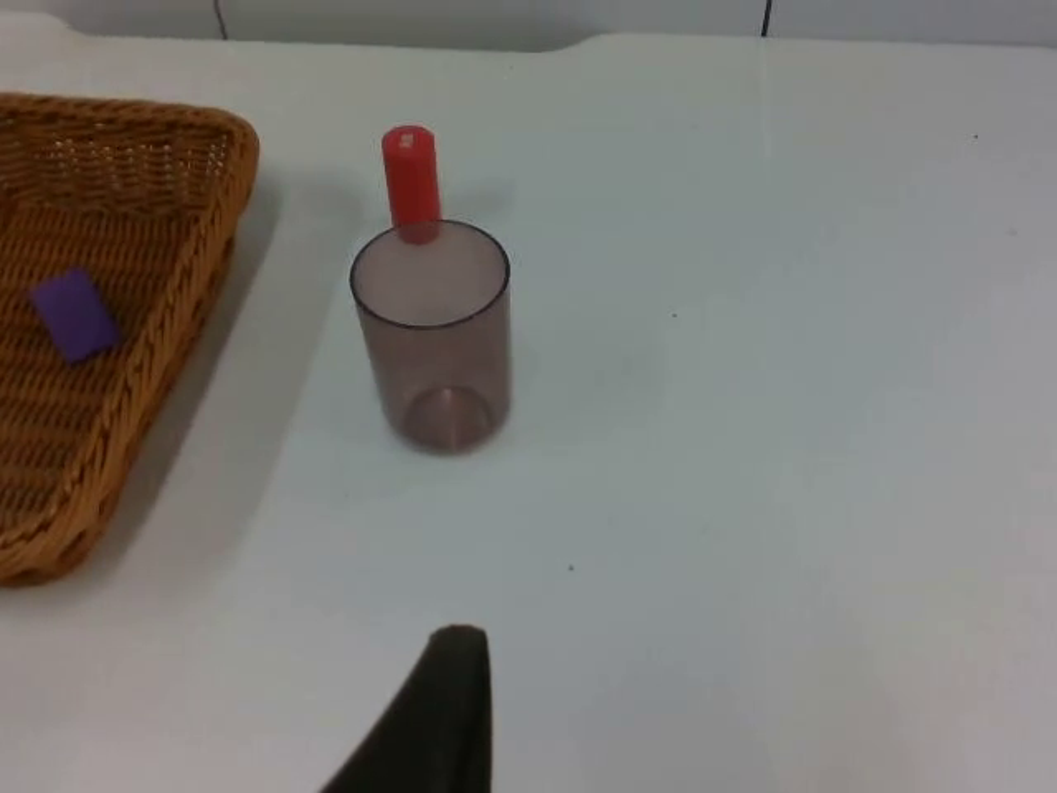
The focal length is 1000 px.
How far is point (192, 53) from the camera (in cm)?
73.4
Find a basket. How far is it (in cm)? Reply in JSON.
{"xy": [151, 114], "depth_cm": 56.2}
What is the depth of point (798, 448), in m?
0.487
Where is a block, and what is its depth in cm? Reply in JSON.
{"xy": [75, 314], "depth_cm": 51.1}
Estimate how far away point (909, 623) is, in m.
0.425
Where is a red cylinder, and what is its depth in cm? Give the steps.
Location: (410, 177)
Edge pixels: (387, 182), (436, 177)
Span in pixels = √((436 − 387)² + (182 − 177)²) = 49 px
Actual span ≈ 2.7 cm
Depth = focal length × actual span ÷ span in pixels = 1000 × 2.7 ÷ 49 = 55.1 cm
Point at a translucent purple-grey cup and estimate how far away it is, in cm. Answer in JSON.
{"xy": [433, 337], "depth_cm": 41.9}
